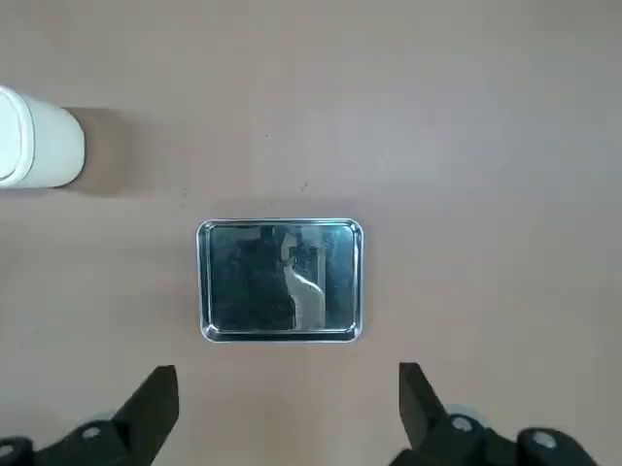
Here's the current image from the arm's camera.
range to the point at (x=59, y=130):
53.2 cm.
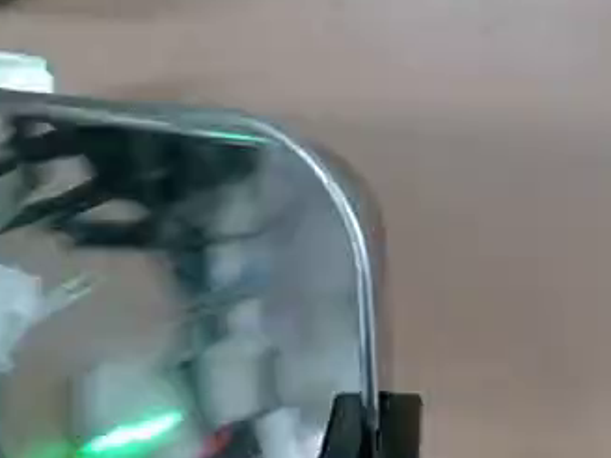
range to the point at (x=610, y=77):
52.7 cm.
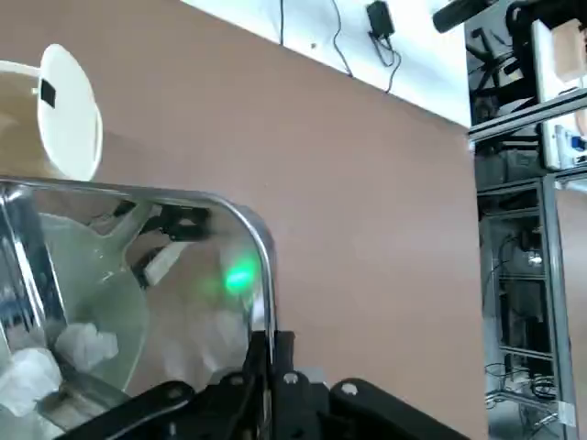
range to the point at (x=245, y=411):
9.9 cm.
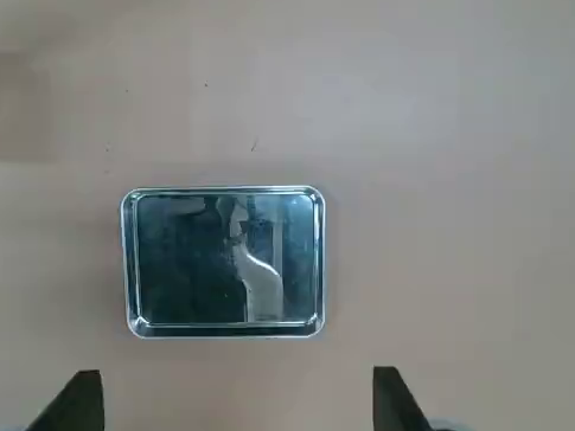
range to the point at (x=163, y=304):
61.8 cm.
